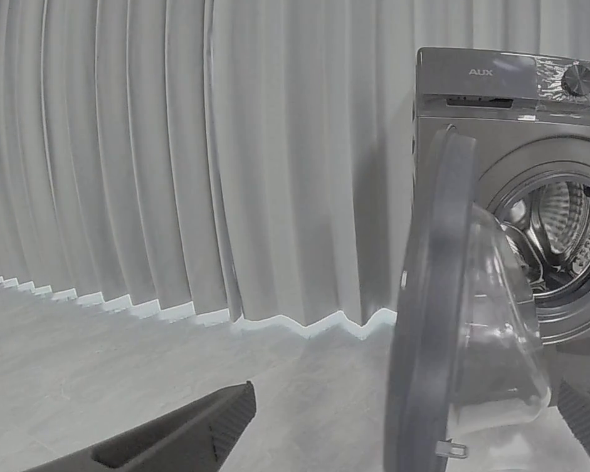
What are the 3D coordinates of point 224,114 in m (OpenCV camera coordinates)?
(-0.242, -0.386, 1.052)

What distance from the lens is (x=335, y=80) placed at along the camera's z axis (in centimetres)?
91.3

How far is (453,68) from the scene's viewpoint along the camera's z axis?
47.1 cm

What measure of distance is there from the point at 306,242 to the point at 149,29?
37.86 inches

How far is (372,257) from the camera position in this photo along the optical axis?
1.088 metres

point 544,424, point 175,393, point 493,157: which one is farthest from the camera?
point 175,393

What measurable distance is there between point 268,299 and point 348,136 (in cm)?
66.9

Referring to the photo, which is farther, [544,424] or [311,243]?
[311,243]

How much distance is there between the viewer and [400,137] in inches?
37.93

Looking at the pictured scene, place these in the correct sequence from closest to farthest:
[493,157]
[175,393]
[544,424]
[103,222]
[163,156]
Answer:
[493,157], [544,424], [175,393], [163,156], [103,222]

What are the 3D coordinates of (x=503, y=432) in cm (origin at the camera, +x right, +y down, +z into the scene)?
(46.8, 49.5, 61.3)

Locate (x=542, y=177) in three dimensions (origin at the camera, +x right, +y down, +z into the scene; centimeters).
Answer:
(43.7, -10.7, 47.0)

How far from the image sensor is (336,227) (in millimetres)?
1083

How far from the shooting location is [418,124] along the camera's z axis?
0.524 metres

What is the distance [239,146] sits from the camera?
1087 millimetres

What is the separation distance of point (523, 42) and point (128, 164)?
4.883 feet

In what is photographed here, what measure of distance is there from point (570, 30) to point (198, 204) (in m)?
1.394

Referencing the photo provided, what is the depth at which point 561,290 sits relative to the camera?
0.578 metres

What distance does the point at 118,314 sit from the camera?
4.810 ft

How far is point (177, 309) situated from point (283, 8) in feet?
3.957

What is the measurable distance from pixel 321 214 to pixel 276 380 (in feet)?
1.763

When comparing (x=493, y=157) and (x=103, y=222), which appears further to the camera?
(x=103, y=222)

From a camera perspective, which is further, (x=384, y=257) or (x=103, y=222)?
(x=103, y=222)
